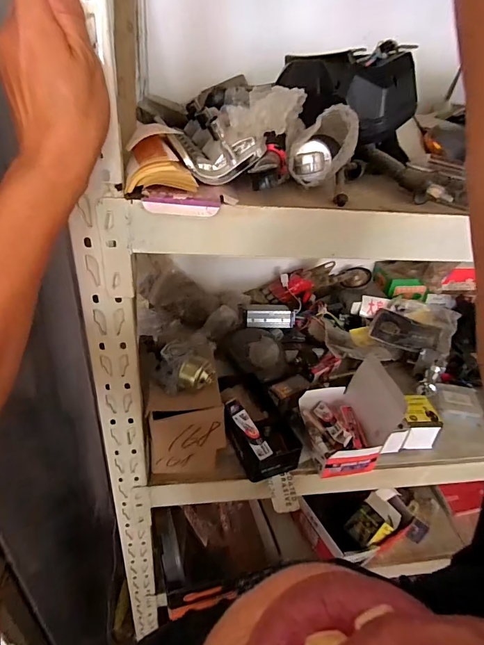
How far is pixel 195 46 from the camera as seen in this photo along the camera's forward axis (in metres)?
0.726

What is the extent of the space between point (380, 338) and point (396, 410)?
1.043 ft

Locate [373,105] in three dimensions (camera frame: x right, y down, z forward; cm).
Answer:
(15.1, -24.9, 45.1)

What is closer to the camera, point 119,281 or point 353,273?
point 119,281

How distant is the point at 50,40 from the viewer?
24.8 cm

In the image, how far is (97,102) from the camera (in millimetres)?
272

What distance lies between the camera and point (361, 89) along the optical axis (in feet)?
1.464

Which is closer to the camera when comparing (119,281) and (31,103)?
(31,103)

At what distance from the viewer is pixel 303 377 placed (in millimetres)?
761

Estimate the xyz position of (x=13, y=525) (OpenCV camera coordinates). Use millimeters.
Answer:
(-505, 449, 870)

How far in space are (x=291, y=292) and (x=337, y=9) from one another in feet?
1.808

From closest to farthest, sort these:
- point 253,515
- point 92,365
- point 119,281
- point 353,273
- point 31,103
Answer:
point 31,103 < point 119,281 < point 92,365 < point 253,515 < point 353,273

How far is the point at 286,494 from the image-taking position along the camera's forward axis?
0.588 m

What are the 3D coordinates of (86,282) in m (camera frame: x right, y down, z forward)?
(-0.151, -0.039, 0.381)

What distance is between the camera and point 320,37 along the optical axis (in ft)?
2.378

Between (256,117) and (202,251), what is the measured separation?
5.18 inches

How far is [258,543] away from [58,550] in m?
0.505

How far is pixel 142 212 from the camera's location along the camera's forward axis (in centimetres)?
34.9

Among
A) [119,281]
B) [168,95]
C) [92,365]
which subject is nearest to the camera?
[119,281]

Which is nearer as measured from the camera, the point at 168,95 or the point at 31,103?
the point at 31,103

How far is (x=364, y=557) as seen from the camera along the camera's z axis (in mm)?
797

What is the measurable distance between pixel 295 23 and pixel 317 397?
26.92 inches

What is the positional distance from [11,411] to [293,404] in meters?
0.663
